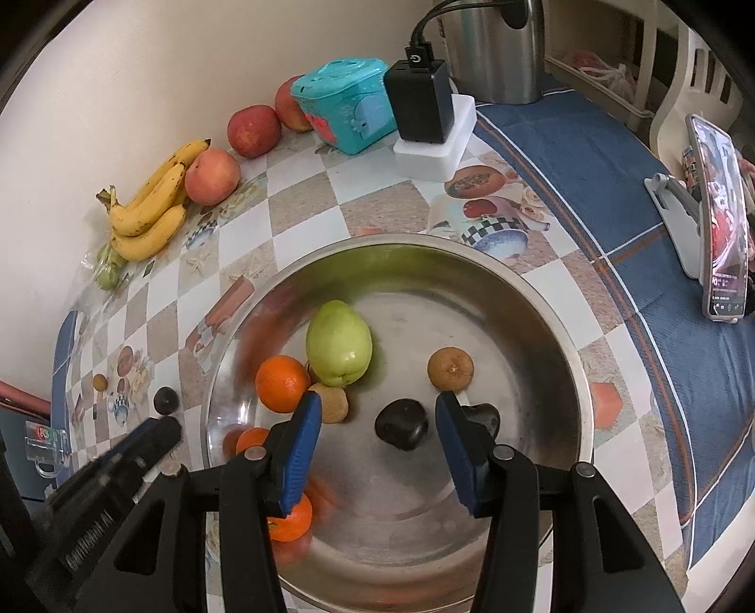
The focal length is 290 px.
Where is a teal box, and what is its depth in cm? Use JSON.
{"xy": [342, 96], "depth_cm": 18.9}
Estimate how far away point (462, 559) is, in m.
0.119
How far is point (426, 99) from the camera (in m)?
0.152
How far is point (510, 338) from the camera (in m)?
0.151
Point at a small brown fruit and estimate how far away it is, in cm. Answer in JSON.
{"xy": [449, 367], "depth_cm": 14.5}
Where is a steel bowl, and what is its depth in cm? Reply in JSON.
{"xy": [394, 539], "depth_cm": 13.9}
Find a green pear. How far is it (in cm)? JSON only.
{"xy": [339, 339], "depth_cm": 15.4}
